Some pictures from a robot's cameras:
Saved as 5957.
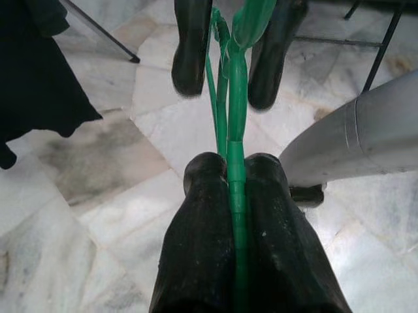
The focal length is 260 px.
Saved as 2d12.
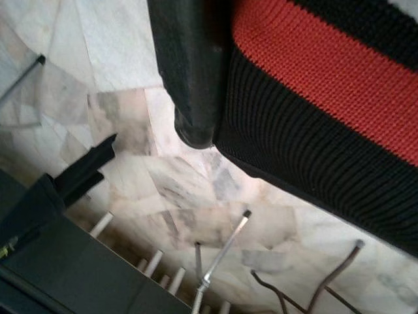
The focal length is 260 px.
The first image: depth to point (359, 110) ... 253 millimetres.
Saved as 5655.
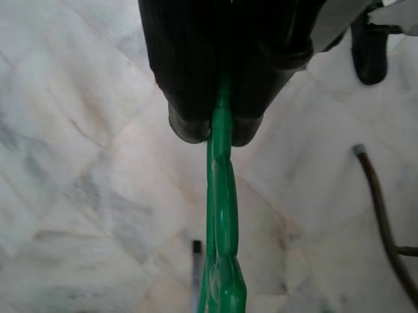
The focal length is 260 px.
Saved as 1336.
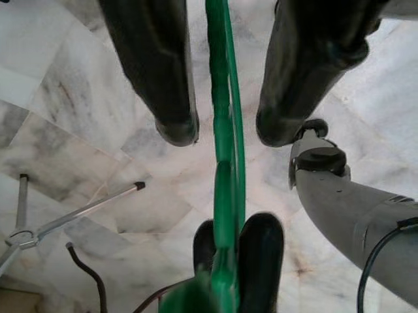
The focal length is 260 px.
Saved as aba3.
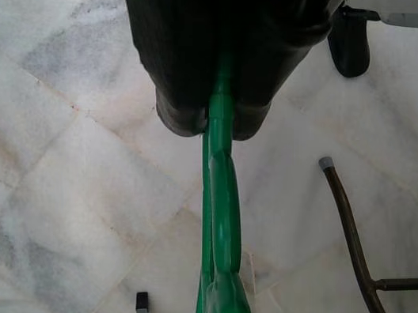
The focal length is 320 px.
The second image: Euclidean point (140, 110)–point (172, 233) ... 750 millimetres.
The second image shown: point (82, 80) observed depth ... 983 millimetres.
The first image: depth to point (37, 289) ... 657 millimetres.
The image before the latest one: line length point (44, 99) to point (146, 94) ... 873 millimetres.
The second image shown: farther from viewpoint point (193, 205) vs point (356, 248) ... Point (193, 205).
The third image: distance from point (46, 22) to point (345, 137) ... 717 millimetres.
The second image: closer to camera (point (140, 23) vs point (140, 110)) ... Point (140, 23).
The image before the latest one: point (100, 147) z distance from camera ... 839 millimetres.
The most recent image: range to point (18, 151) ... 585 millimetres.
